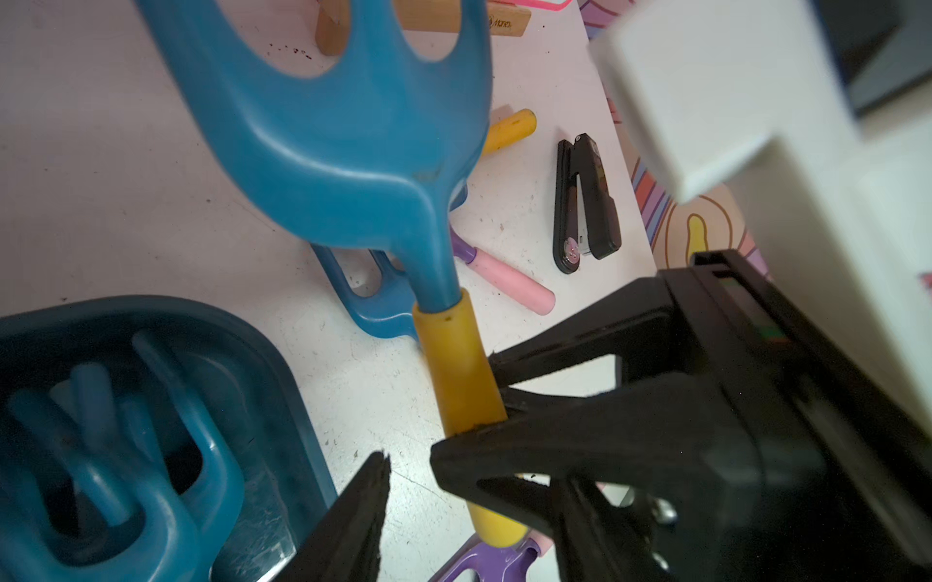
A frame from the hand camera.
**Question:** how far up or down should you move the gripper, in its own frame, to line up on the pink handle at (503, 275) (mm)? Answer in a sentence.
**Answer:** For the arm to point straight at the pink handle at (503, 275), its up/down shift in the tool frame is 36 millimetres down.

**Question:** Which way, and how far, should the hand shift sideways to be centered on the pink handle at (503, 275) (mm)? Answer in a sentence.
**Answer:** The left/right displacement of the pink handle at (503, 275) relative to the tool tip is 32 millimetres to the right.

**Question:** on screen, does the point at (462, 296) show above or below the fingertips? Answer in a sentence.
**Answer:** The point at (462, 296) appears above the fingertips in the image.

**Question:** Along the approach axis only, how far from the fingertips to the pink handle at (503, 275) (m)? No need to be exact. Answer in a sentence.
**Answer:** The pink handle at (503, 275) lies ahead of the gripper tips, along the gripper axis, by 0.20 metres.

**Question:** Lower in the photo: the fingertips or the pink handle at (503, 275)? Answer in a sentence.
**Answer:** In the photo, the fingertips appear lower than the pink handle at (503, 275).

